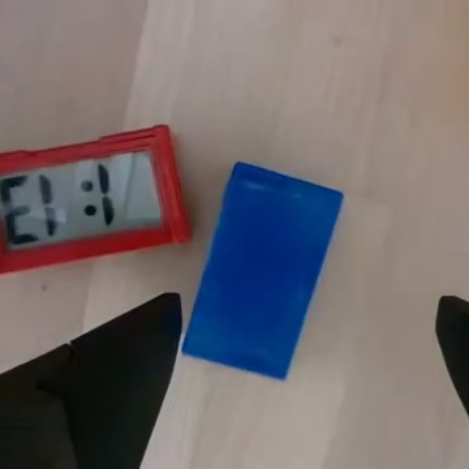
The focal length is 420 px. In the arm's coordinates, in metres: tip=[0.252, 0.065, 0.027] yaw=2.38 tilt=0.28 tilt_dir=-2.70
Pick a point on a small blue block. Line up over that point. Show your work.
Small blue block: at (280, 210)
Where the gripper would land: (294, 294)
Error right in the picture ≈ -0.004 m
Error up in the picture ≈ 0.026 m
Picture right, in the arm's axes = (cos(yaw), sin(yaw)) = (cos(2.38), sin(2.38)) = (-0.724, 0.690)
Picture up, in the arm's axes = (-sin(yaw), cos(yaw)) = (-0.690, -0.724)
Move = error right * picture right + error up * picture up = -0.004 * (-0.724, 0.690) + 0.026 * (-0.690, -0.724) = (-0.015, -0.022) m
New position = tip + move = (0.252, 0.065) + (-0.015, -0.022) = (0.237, 0.043) m
Length of the move = sqrt((-0.015)^2 + (-0.022)^2) = 0.027 m
Lined up before moving (within 0.02 m)? 0.027 >= 0.02, so no
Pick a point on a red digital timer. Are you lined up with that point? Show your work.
Red digital timer: at (63, 203)
Where the gripper would land: (294, 294)
Error right in the picture ≈ -0.069 m
Error up in the picture ≈ 0.029 m
Picture right, in the arm's axes = (cos(yaw), sin(yaw)) = (cos(2.38), sin(2.38)) = (-0.724, 0.690)
Picture up, in the arm's axes = (-sin(yaw), cos(yaw)) = (-0.690, -0.724)
Move = error right * picture right + error up * picture up = -0.069 * (-0.724, 0.690) + 0.029 * (-0.690, -0.724) = (0.030, -0.069) m
New position = tip + move = (0.252, 0.065) + (0.030, -0.069) = (0.282, -0.004) m
Length of the move = sqrt(0.030^2 + (-0.069)^2) = 0.075 m
Lined up (within 0.02 m)? 0.075 >= 0.02, so no
